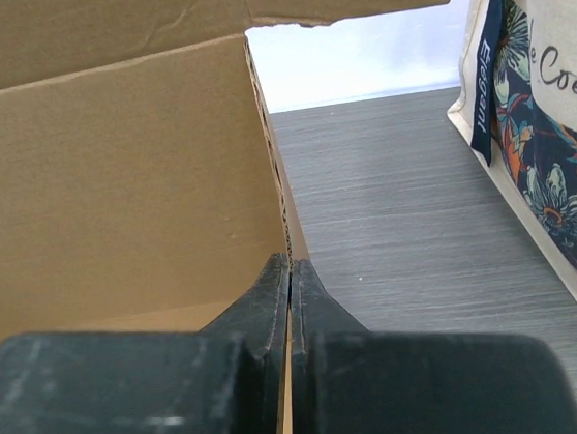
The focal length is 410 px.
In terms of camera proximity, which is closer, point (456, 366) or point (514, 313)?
point (456, 366)

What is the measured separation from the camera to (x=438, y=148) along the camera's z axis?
42.1cm

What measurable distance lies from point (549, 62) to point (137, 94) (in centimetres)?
19.3

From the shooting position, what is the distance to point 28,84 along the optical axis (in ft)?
0.45

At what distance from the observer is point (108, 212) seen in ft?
0.64

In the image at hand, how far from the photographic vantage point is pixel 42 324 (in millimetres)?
301

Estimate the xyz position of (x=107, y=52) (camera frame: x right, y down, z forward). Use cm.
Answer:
(-5.6, -5.1, 12.6)

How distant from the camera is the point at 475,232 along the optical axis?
0.34 meters

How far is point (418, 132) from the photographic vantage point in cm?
44.7

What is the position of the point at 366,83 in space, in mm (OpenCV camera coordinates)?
(103, -176, 531)

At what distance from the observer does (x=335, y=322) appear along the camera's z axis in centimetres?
8.7

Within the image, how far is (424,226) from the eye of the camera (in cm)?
35.7

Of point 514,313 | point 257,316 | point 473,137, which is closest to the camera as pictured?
point 257,316

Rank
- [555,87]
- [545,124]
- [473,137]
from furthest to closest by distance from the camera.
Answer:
[473,137]
[545,124]
[555,87]

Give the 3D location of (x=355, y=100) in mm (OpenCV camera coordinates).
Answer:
(85, -147, 514)

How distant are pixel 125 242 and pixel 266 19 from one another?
0.485ft

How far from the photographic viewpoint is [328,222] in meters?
0.38

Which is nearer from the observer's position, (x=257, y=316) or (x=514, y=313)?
(x=257, y=316)

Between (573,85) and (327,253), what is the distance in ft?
0.72

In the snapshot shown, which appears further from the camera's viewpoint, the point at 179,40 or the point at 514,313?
the point at 514,313

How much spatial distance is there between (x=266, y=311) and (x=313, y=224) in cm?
29.2

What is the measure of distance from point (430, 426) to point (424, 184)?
38.3 centimetres
